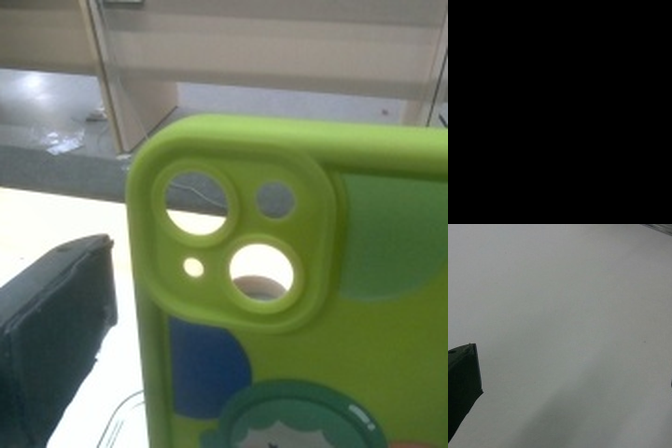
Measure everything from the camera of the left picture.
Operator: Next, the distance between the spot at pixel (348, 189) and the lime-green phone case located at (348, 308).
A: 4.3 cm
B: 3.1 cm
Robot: B
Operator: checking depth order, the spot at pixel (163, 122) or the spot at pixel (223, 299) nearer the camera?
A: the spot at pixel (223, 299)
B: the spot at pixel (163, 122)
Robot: A
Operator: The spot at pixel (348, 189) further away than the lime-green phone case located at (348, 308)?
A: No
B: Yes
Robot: A
